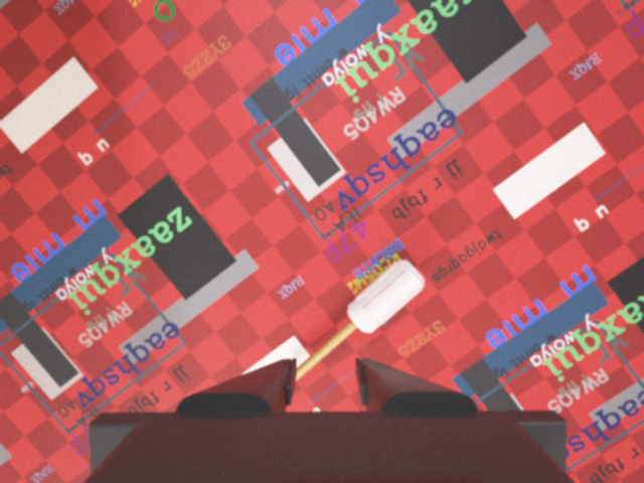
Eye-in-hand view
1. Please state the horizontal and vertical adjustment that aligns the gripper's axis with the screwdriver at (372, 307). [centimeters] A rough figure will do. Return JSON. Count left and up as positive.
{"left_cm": -3, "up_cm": 1}
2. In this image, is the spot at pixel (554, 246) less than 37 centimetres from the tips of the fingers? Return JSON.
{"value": true}
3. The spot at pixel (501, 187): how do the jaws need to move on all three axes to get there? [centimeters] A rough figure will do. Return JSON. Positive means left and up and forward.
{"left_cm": -11, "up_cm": 8, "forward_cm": 8}
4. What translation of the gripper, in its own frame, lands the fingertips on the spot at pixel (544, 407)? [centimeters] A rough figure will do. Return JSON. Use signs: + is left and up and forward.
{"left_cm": -14, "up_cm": -6, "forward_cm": 8}
